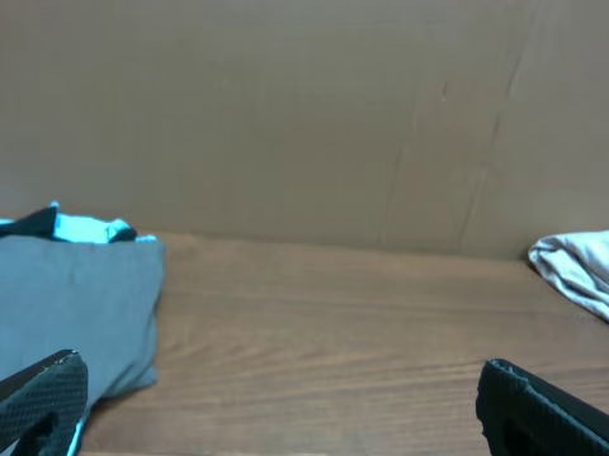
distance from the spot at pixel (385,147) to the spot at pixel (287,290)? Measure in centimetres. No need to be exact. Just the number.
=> 26
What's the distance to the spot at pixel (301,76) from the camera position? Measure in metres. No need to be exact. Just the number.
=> 0.56
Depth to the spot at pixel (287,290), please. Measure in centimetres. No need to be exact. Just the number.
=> 52
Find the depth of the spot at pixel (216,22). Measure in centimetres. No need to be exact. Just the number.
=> 52
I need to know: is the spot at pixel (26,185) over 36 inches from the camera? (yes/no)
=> no
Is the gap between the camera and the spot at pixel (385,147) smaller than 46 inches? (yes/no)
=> yes
